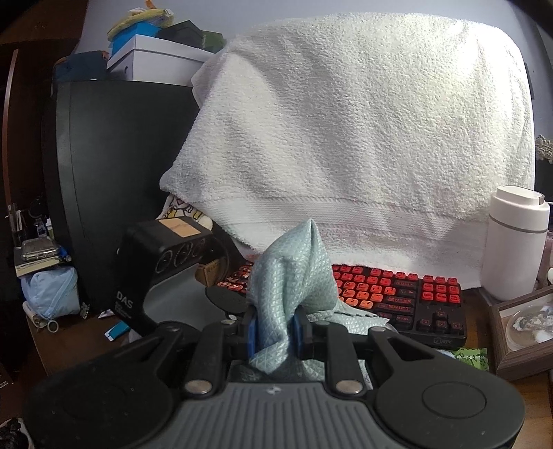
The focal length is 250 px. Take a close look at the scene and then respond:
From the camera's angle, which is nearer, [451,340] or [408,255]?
[451,340]

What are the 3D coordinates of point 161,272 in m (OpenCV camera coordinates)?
(-0.074, 0.013, 0.158)

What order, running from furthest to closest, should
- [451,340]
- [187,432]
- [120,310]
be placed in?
[451,340] > [120,310] > [187,432]

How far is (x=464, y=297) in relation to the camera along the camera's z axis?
290mm

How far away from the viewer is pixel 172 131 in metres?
0.45

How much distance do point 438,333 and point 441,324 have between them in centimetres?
1.0

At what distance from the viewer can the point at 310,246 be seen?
136 mm

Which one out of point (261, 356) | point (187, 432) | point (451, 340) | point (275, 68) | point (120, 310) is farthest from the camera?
point (275, 68)

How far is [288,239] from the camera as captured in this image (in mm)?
138

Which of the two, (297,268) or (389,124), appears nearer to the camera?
(297,268)

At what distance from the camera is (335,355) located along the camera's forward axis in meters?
0.08

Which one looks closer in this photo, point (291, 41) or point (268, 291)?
point (268, 291)

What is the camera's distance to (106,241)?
14.75 inches

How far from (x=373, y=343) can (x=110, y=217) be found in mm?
440

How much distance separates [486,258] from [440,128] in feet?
0.62

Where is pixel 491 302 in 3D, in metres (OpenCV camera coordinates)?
(0.290, 0.067, 0.247)

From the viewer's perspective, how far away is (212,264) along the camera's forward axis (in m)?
0.41

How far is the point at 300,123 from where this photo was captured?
1.130 feet

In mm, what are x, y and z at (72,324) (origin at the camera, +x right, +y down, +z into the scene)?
(-339, 121, 322)

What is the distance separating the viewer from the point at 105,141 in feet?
1.11

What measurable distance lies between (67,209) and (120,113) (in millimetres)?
192

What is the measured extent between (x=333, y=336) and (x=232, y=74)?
0.41 meters

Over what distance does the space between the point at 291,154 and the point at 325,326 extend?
0.31 m
